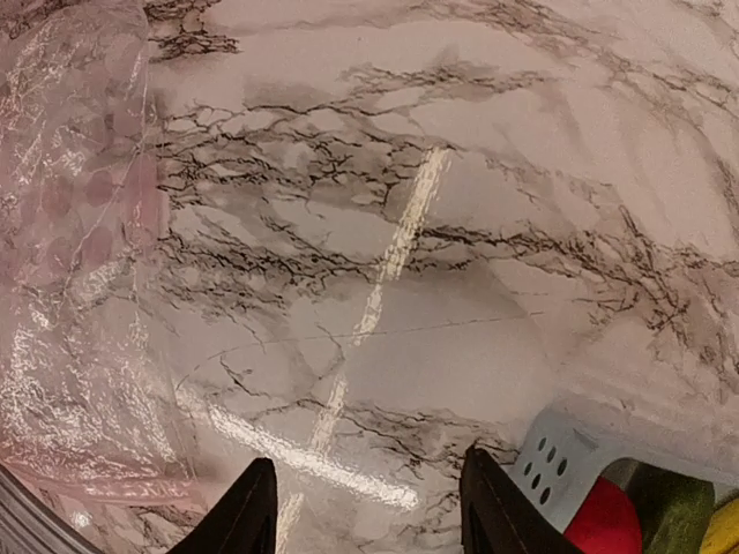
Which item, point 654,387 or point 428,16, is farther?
point 428,16

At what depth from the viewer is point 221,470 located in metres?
0.208

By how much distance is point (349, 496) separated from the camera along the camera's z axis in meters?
0.201

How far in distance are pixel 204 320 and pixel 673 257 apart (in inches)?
11.11

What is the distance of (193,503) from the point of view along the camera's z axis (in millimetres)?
208

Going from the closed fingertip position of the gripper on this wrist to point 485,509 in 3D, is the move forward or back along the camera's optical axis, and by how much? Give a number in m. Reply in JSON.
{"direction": "back", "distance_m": 0.021}

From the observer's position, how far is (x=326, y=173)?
21.2cm

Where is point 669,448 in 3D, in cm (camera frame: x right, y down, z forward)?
(19.7, 11.2, 18.4)

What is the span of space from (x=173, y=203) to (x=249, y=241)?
57 millimetres

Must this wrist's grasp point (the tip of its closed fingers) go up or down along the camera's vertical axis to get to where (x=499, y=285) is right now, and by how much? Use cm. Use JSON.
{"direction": "up", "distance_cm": 4.5}

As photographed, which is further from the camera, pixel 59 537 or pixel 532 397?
pixel 59 537

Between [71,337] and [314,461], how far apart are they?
18.5cm

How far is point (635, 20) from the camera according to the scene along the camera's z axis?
199 mm

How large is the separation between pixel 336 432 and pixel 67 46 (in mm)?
374

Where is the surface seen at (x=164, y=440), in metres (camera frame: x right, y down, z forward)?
(-0.121, 0.103, 0.212)

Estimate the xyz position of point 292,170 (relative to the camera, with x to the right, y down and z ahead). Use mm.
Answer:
(-37, -57, 214)

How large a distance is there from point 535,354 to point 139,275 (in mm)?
234

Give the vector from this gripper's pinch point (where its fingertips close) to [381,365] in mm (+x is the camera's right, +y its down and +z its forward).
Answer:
(10, -4, 110)

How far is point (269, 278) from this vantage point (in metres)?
0.211

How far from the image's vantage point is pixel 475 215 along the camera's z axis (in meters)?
0.203

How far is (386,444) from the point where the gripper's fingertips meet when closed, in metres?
0.115

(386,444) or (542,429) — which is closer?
(542,429)

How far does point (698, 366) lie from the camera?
18.5 centimetres

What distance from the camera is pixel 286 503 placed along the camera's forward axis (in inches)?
8.01

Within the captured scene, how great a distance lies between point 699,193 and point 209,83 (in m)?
0.326
